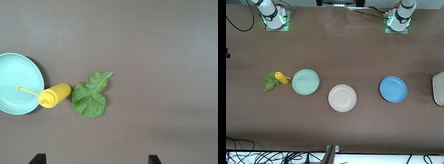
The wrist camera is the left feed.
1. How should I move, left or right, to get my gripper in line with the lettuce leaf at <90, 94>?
Left.
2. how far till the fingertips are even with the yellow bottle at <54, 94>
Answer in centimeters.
Approx. 27.3 centimeters.
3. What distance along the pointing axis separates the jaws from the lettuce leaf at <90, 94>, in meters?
Approx. 0.393 meters.
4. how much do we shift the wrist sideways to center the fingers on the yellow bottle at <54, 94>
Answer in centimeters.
Left 12.5 centimeters.
